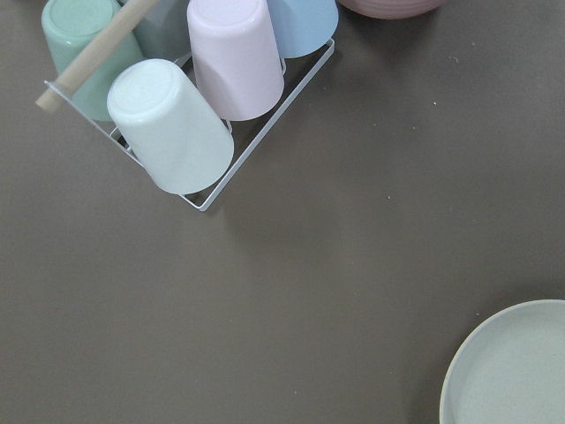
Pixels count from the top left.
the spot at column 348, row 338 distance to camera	15.0 inches
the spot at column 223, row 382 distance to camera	15.0 inches
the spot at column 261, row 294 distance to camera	15.6 inches
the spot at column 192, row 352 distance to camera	15.4 inches
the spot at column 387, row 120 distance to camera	16.6 inches
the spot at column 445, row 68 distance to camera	16.9 inches
